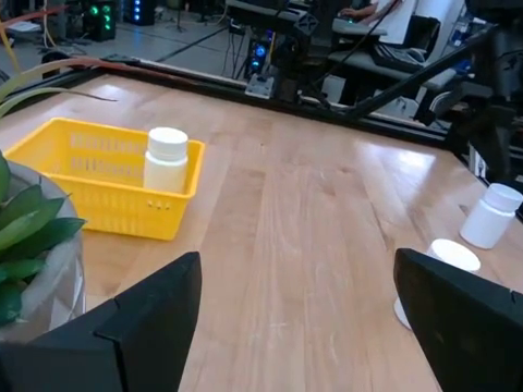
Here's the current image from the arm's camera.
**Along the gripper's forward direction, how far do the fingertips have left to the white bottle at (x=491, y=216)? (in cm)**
27.0 centimeters

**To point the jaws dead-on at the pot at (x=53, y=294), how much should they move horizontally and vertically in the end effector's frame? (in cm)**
left: 7.2 centimeters, down: 0.7 centimeters

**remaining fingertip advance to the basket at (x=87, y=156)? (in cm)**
25.4 centimeters

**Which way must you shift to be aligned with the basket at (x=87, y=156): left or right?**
left

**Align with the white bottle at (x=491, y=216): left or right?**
right

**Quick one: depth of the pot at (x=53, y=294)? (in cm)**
10.4 centimeters

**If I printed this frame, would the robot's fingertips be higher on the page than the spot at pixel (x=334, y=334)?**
yes

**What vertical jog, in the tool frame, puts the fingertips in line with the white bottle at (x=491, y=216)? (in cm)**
down: 9.7 centimeters

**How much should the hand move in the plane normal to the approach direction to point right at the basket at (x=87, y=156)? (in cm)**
left: 19.0 centimeters, down: 2.5 centimeters

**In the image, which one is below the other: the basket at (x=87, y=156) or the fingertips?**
the fingertips

